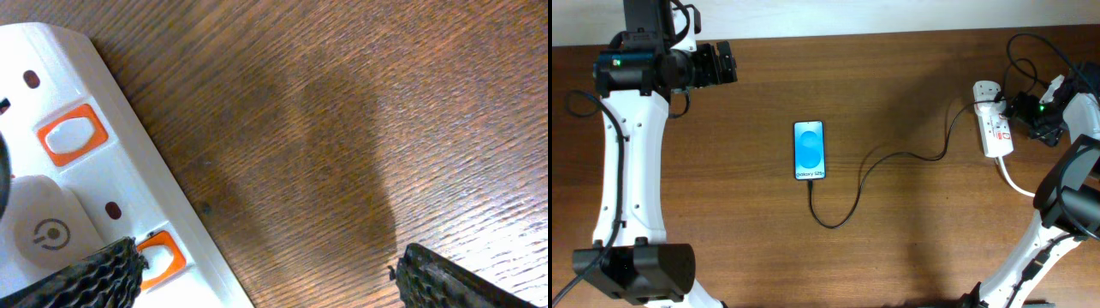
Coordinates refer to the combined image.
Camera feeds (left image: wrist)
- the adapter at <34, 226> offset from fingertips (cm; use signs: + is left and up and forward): 6, 2, -1
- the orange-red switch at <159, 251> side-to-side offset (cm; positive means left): 4
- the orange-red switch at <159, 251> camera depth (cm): 10
